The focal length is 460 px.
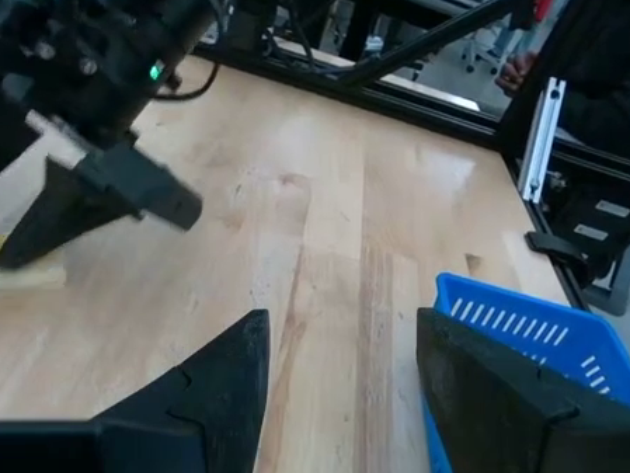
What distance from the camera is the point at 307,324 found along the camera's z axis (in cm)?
27.9

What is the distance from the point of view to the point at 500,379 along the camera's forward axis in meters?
0.070

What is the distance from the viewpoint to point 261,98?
511 mm

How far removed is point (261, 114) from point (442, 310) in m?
0.316

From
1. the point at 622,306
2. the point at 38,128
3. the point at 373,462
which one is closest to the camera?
the point at 373,462

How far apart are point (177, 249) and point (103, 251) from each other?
0.149ft

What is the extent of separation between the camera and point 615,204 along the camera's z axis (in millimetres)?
606

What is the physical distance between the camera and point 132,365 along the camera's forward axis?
0.225 metres

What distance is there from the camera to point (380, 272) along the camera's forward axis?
338 mm

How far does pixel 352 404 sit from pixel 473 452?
17.6 centimetres

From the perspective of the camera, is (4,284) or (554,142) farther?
(554,142)

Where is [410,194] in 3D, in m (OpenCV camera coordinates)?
(0.091, -0.040, 0.441)

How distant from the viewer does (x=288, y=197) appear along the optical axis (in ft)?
1.240

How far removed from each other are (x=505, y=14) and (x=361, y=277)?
0.362 meters

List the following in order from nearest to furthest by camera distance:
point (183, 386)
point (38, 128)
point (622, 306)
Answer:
point (183, 386), point (38, 128), point (622, 306)

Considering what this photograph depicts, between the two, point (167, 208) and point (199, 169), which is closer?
point (167, 208)

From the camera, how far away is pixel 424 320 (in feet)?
0.331

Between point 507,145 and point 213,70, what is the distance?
37.0 centimetres

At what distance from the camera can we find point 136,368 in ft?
0.735

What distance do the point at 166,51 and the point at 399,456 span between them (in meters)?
0.234

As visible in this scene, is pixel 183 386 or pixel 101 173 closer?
pixel 183 386

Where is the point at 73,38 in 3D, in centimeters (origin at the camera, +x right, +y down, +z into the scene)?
(-10.7, -8.7, 19.7)

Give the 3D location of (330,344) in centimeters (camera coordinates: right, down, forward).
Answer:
(0.9, 6.5, 27.3)
